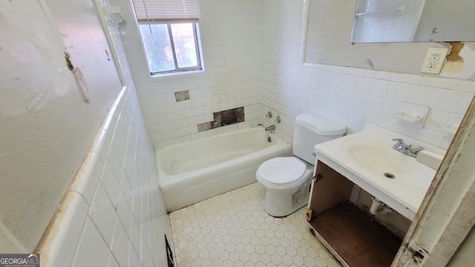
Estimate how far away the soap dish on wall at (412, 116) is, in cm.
112.5
